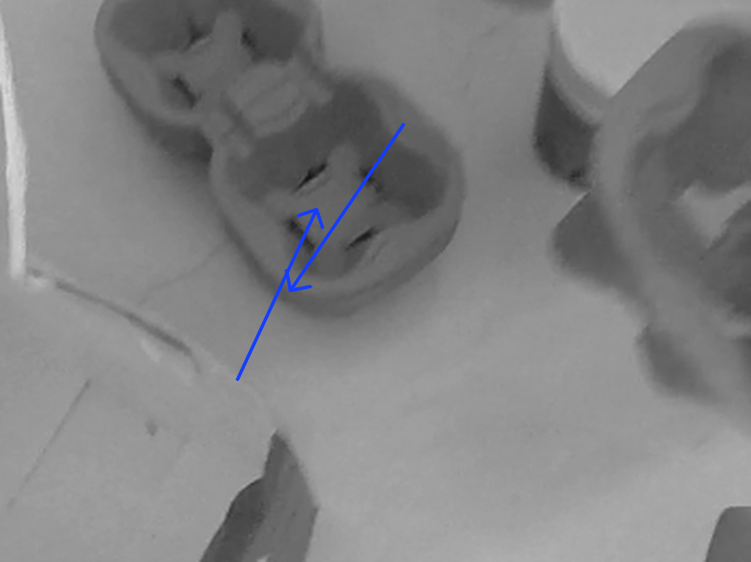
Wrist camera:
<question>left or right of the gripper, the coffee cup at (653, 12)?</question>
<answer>right</answer>
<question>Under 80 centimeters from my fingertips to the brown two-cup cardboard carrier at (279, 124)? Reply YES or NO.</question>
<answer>YES</answer>
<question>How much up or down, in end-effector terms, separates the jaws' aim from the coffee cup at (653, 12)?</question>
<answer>0.7 centimeters up</answer>
